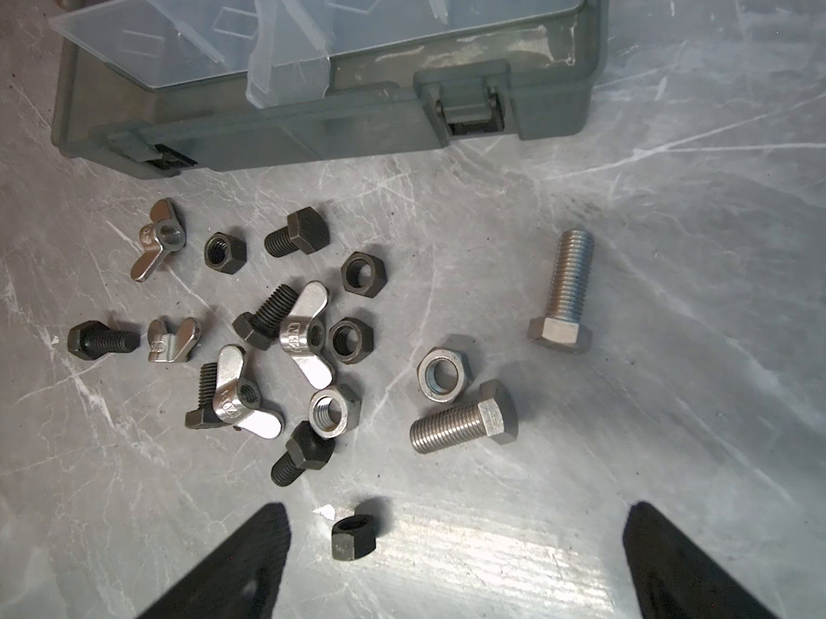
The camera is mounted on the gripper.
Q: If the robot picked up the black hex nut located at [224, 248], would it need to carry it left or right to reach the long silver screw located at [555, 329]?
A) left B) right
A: B
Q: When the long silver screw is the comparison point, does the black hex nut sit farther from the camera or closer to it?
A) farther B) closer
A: A
